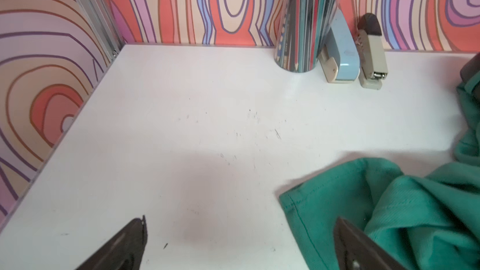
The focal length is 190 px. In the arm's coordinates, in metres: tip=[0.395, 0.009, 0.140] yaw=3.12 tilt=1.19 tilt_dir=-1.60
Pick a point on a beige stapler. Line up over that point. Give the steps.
Beige stapler: pixel (374, 71)
Spot straight below the gripper: (233, 267)
Error right in the picture ≈ 0.230 m
Error up in the picture ≈ 0.246 m
Picture right, in the arm's axes = (cos(yaw), sin(yaw)) = (cos(3.12), sin(3.12)) = (-1.000, 0.022)
Picture up, in the arm's axes = (-sin(yaw), cos(yaw)) = (-0.022, -1.000)
Move = error right × picture right + error up × picture up = 0.230 × (-1.000, 0.022) + 0.246 × (-0.022, -1.000) = (-0.235, -0.241) m
Goal = tip + move = (0.395, 0.009) + (-0.235, -0.241) = (0.160, -0.232) m
Length of the move = √((-0.235)² + (-0.241)²) = 0.337 m
Already lined up (within 0.02 m)? 0.337 ≥ 0.02, so no
